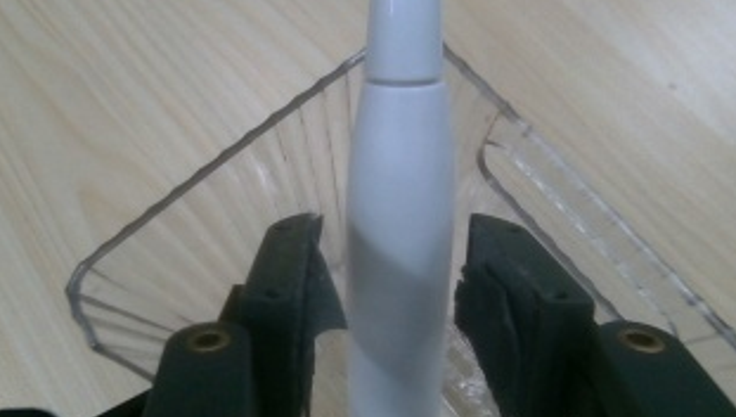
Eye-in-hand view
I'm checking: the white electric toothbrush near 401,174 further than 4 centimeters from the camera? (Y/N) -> Y
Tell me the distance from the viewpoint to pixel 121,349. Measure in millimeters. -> about 194 millimeters
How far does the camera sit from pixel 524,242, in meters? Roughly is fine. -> about 0.09 meters
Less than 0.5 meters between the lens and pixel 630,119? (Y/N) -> Y
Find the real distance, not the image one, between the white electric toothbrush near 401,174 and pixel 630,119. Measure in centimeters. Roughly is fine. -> about 19 centimeters
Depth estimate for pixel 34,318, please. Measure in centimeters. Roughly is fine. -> about 20 centimeters
